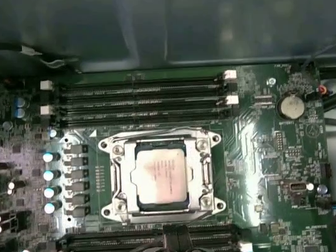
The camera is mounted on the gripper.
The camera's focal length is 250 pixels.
- farthest of the motherboard at (263, 160) and pixel (216, 20): The motherboard at (263, 160)
- pixel (9, 107) z-depth: 8.3 inches
- pixel (277, 107) distance from viewpoint: 8.5 inches
- distance from pixel (86, 218) to the motherboard at (263, 160): 6.2 inches
